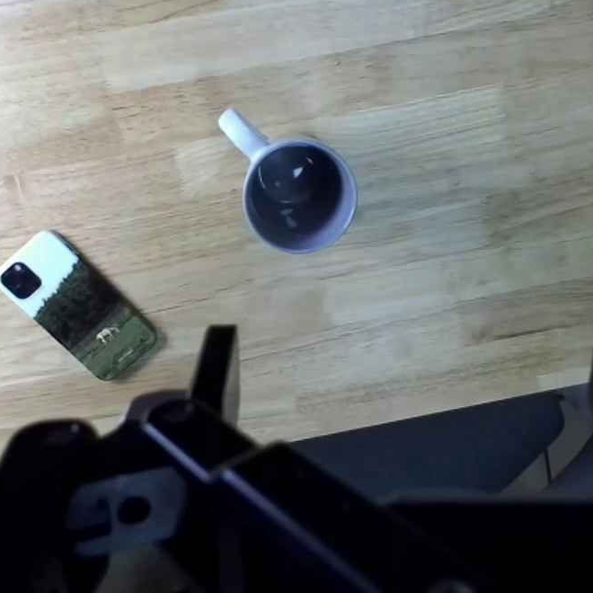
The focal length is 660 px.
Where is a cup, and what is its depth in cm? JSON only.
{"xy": [300, 198], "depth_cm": 59.7}
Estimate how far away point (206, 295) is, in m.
0.64
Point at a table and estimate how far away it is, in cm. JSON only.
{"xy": [570, 198], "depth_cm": 63.5}
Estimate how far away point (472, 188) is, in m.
0.62
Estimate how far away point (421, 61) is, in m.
0.58
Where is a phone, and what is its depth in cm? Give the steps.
Position in the image: (75, 305)
Edge pixels: (19, 250), (139, 364)
Apparent size = sqrt((139 - 19)**2 + (364 - 250)**2) = 166 px
Real size ~ 15.4 cm
Distance from the camera = focal length * real size / apparent size = 660 * 15.4 / 166 = 61.2 cm
